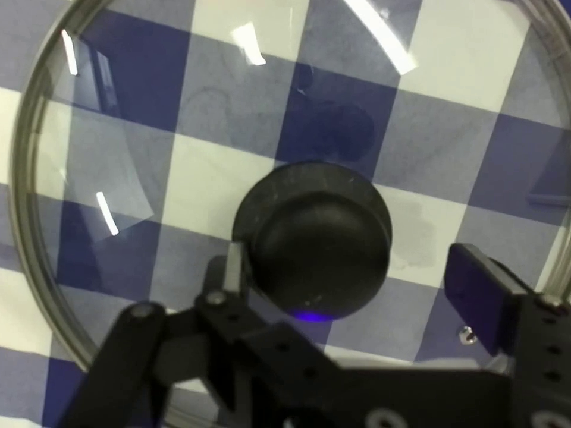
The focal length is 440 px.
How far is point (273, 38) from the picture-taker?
0.572 feet

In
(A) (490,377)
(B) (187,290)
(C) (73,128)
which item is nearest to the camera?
(A) (490,377)

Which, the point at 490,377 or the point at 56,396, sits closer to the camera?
the point at 490,377

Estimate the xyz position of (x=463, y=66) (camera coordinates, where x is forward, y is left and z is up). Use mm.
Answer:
(180, -72, 60)

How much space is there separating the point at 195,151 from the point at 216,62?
37mm

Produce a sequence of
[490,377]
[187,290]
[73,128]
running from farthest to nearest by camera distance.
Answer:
[187,290], [73,128], [490,377]

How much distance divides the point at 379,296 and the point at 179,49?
0.140 metres

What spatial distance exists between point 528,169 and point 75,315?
0.705ft

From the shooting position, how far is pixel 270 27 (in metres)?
0.173

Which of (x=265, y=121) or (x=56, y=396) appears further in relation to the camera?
(x=56, y=396)

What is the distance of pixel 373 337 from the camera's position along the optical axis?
212 mm

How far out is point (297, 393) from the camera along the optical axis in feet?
0.267

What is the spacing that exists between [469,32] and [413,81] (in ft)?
0.090

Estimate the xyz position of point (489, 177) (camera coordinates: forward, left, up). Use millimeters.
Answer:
(193, -88, 16)

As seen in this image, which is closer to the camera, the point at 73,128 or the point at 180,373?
the point at 180,373

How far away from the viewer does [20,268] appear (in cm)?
19.6

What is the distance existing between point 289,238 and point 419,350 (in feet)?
0.351

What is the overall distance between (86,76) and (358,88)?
0.111m

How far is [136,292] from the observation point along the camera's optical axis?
0.659 ft

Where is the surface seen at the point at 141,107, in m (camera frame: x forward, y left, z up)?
(0.179, 0.060, 0.044)

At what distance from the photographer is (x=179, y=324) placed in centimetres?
11.5

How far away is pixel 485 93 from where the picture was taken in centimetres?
18.4

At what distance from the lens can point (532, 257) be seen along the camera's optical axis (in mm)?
204
